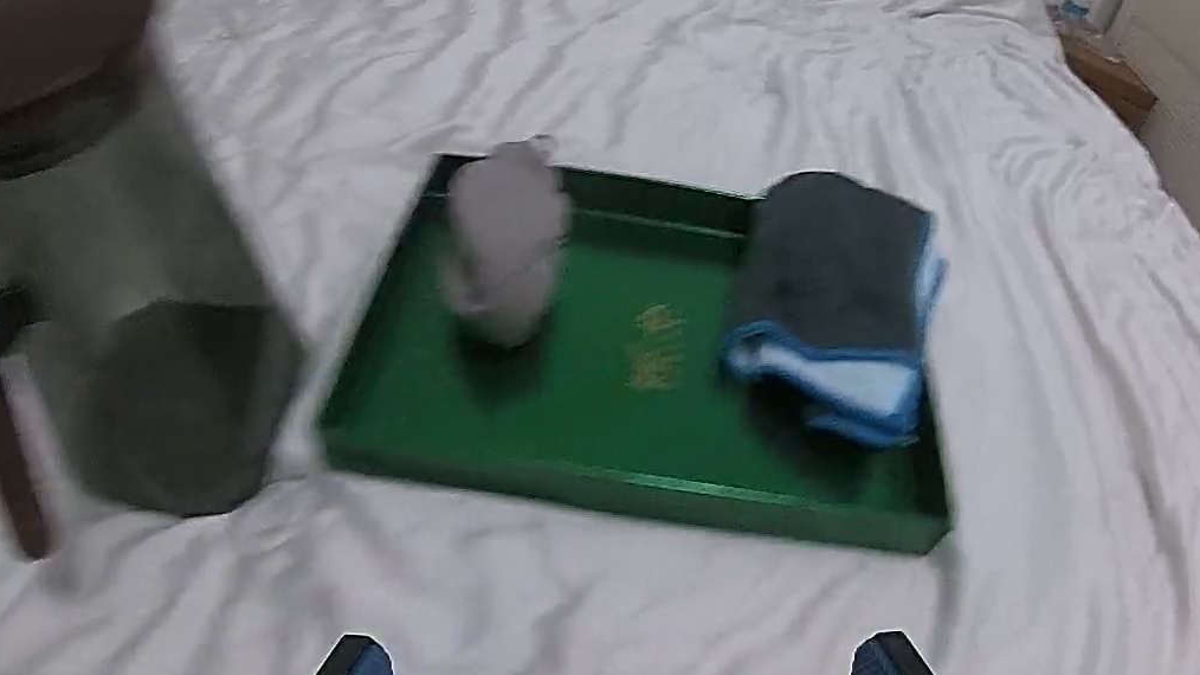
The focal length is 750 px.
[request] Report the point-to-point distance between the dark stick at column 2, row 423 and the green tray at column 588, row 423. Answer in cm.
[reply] 24.1
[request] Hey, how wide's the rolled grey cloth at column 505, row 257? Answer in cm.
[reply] 5.5
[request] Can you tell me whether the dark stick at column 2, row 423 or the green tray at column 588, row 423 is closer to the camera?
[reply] dark stick
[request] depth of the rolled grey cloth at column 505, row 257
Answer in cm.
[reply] 32.1
